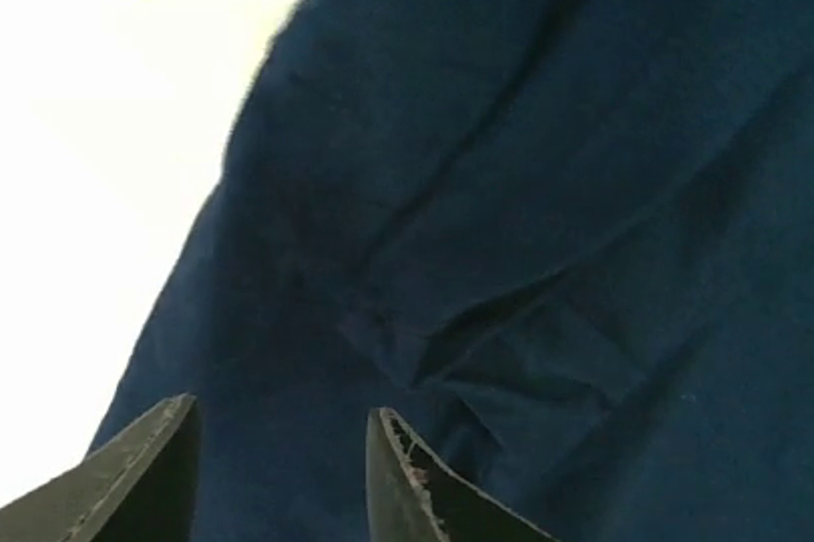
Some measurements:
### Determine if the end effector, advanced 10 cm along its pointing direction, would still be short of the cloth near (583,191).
no

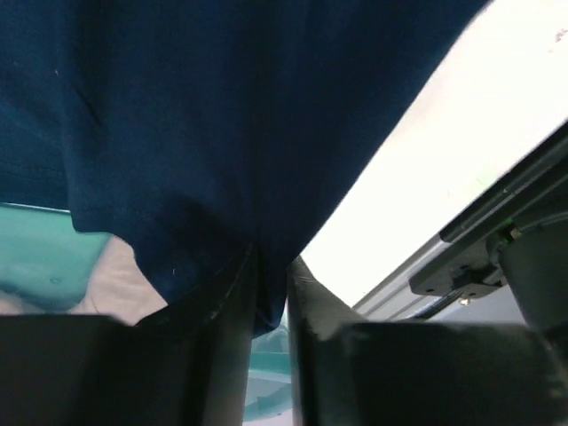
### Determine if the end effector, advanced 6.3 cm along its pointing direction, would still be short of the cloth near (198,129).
no

